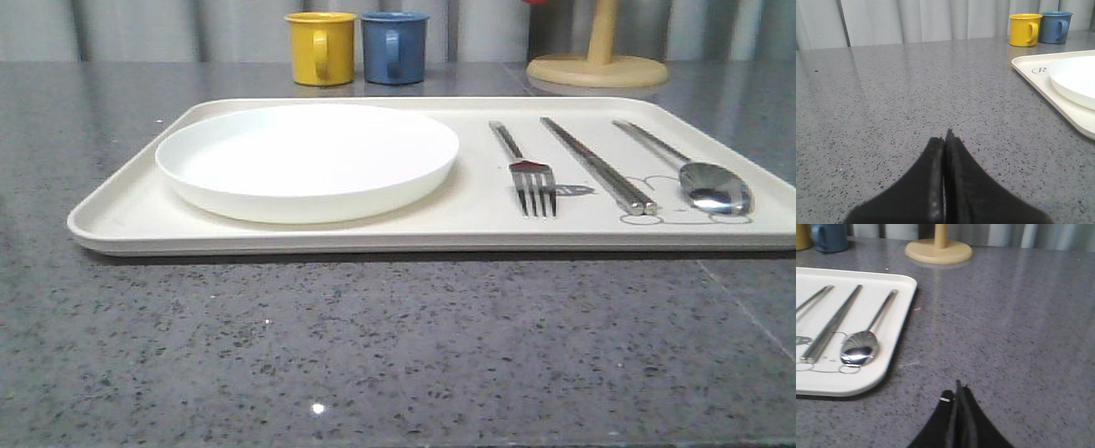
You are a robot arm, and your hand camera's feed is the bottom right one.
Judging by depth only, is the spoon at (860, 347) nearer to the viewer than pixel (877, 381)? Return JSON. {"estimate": false}
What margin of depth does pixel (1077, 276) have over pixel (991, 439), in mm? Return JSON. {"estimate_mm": 447}
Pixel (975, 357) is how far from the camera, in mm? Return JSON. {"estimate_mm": 299}
